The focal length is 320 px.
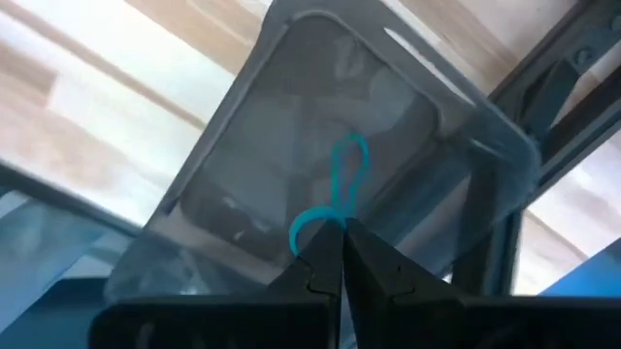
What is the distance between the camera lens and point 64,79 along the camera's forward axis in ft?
0.63

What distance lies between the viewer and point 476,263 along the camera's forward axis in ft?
0.50

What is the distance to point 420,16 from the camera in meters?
0.18

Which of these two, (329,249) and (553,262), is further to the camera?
(553,262)

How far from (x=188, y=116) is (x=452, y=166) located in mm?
180

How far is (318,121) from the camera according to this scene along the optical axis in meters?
0.21

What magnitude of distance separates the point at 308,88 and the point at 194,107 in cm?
7.5

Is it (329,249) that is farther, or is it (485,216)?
(485,216)

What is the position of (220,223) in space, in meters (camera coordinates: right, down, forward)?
(-0.071, 0.037, 0.247)

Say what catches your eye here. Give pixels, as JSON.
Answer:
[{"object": "teal band", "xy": [338, 194]}]

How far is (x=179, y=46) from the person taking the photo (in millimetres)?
187

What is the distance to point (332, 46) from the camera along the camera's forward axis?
0.622 feet

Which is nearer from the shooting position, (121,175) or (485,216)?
(485,216)

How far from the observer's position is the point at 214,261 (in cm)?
26.4

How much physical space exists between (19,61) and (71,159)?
0.07m

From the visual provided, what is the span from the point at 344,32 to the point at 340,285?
16.4cm

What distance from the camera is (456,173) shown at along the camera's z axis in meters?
0.21

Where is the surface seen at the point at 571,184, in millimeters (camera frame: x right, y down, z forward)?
(204, 7, 246)
